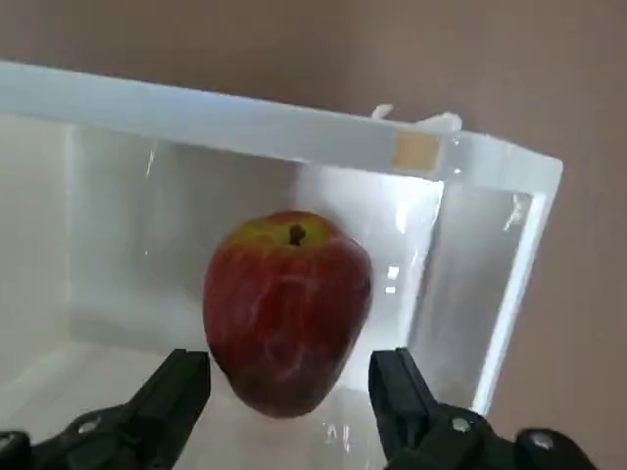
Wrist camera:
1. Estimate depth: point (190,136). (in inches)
about 3.4 in
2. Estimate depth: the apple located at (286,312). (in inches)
about 5.1 in
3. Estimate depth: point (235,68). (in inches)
about 7.2 in
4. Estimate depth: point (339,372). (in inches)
about 6.1 in
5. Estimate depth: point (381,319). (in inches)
about 8.2 in
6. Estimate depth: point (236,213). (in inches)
about 7.8 in
